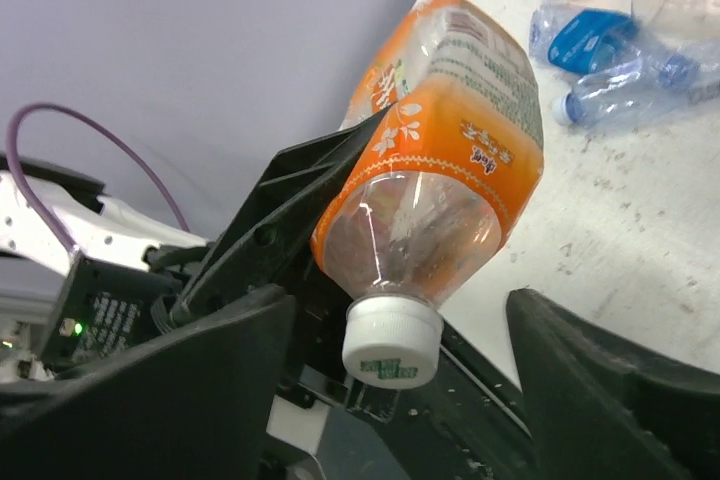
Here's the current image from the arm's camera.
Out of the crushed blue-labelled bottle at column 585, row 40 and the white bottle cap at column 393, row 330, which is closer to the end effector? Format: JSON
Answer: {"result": "white bottle cap"}
